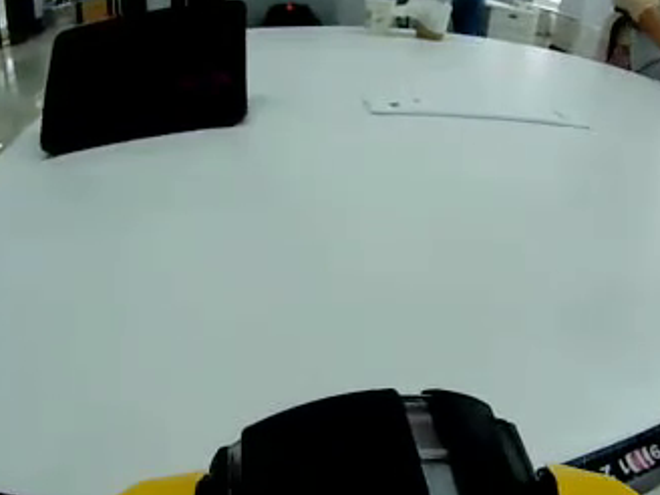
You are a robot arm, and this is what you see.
1. Please report the distance between the lens and the point at (119, 461).
Options: 14.9 cm | 1.7 cm | 3.5 cm | 7.2 cm
14.9 cm
2. Estimate the real-world distance between the point at (548, 361) and the point at (119, 461).
Options: 32.6 cm | 49.9 cm | 76.2 cm | 21.4 cm
21.4 cm
3. The point at (516, 59) is less than 51 cm from camera, true?
Options: No | Yes
No
4. Which is the closer of the two, the point at (196, 379) or the point at (375, 304)?
Options: the point at (375, 304) | the point at (196, 379)
the point at (196, 379)
5. How much farther into the scene does the point at (119, 190) lie than the point at (548, 361)?
Options: 7.1 cm | 4.1 cm | 12.3 cm
12.3 cm
6. Next, the distance between the point at (516, 59) and the point at (119, 190).
Options: 84.3 cm | 25.1 cm | 56.3 cm | 37.6 cm
84.3 cm
